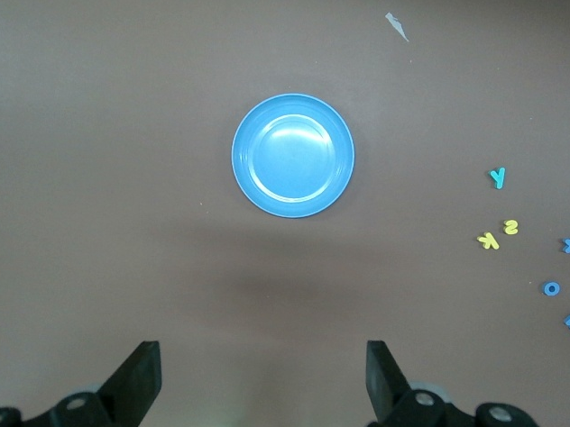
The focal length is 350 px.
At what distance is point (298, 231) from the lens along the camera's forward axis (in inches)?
23.70

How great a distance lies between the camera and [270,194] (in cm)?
58.5

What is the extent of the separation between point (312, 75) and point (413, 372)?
553mm

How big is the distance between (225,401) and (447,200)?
54.9 cm

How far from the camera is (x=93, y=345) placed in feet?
2.152

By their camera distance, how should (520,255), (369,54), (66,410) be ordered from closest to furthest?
(66,410), (369,54), (520,255)

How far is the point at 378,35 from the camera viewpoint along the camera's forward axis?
54.5 centimetres

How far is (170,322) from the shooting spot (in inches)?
25.16

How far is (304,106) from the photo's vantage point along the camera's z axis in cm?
55.6

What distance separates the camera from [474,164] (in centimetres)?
57.1

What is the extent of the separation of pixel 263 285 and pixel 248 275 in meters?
0.032

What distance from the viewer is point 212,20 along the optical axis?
55.3 cm

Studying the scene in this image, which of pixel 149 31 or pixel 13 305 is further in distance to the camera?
pixel 13 305

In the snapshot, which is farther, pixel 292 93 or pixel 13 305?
pixel 13 305

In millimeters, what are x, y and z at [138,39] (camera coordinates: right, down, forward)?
(-237, -282, 564)

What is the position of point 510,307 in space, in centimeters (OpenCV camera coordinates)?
(39.8, 16.6, 60.6)

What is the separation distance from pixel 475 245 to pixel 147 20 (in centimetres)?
65.8

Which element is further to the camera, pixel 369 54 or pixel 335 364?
pixel 335 364

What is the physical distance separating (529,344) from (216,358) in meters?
0.567

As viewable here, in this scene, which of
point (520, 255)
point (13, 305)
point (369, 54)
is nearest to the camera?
point (369, 54)

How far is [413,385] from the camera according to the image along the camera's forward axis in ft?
2.090

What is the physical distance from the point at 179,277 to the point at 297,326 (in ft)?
0.748

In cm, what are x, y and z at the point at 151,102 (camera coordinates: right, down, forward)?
(-22.2, -18.5, 57.9)
